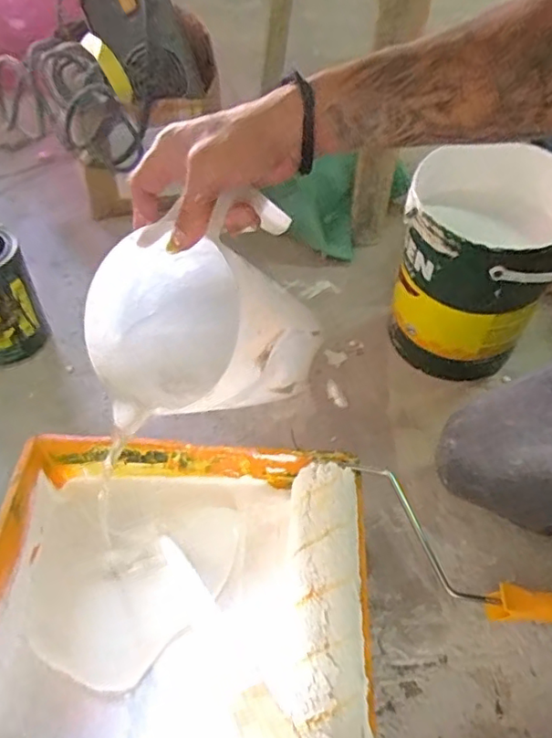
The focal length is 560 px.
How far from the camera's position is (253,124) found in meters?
0.375

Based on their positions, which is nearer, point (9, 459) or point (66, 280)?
point (9, 459)

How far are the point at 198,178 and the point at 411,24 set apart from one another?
49.6 centimetres

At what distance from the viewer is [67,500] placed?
553mm

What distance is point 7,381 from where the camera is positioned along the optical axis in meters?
0.669

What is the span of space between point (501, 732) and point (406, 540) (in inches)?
7.11

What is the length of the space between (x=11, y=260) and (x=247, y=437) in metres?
0.316

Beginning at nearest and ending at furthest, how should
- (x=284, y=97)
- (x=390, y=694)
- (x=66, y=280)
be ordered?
(x=284, y=97) < (x=390, y=694) < (x=66, y=280)

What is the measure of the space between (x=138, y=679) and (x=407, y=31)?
766 mm

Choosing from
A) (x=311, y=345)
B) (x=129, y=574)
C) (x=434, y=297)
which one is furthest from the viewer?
(x=434, y=297)

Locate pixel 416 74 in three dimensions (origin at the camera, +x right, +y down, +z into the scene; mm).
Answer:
(89, -183, 373)

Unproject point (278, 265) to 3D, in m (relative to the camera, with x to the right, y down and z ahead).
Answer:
(0.004, -0.147, 0.836)

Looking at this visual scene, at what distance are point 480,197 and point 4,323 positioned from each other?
1.830ft

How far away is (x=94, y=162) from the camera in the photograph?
0.815 meters

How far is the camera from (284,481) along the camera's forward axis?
0.545 metres

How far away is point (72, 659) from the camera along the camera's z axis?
0.448 metres

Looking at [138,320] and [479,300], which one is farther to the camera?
[479,300]

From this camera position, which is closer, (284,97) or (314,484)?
(284,97)

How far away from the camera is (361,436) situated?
2.072 ft

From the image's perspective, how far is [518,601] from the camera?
0.438 meters

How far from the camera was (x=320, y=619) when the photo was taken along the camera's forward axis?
1.284 feet

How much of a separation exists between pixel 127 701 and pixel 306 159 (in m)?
0.436

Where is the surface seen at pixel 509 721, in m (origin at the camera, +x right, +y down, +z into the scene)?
(0.193, 0.291, 0.429)
